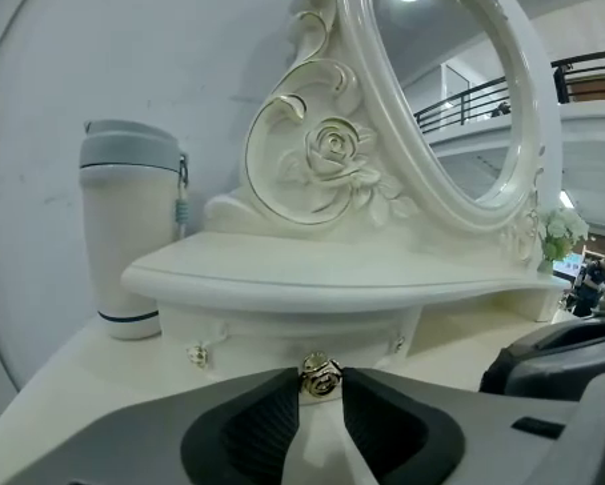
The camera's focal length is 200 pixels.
Is the raised shelf located at [337, 277] or the spot at pixel [251, 137] the nearer one?
The raised shelf located at [337, 277] is the nearer one.

Say the depth of the spot at pixel [331, 117]. Give it in metres.
Close to 0.19 m.

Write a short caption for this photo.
Gripper at an ornate white vanity drawer

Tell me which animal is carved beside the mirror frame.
The carving beside the mirror frame is not an animal; it is a rose with leaves and scrolls.

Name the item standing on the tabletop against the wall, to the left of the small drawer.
A white tumbler with a grey lid

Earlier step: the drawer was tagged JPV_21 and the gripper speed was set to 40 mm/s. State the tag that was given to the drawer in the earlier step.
The drawer was tagged JPV_21.

